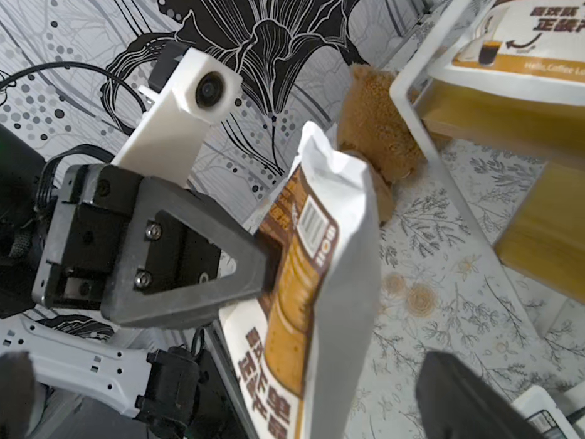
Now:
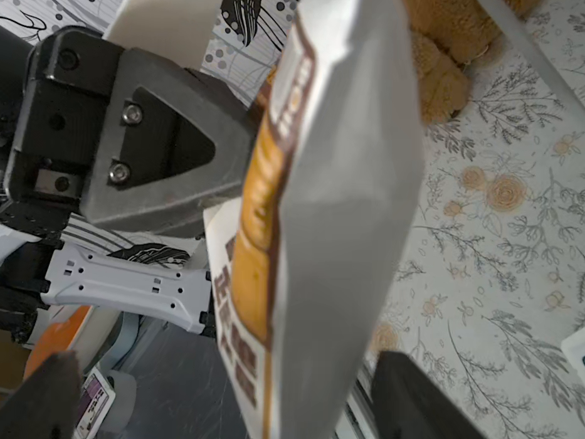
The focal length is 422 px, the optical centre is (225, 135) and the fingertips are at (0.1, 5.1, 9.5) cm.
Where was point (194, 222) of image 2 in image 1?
[207, 317]
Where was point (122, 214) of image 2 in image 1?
[149, 314]
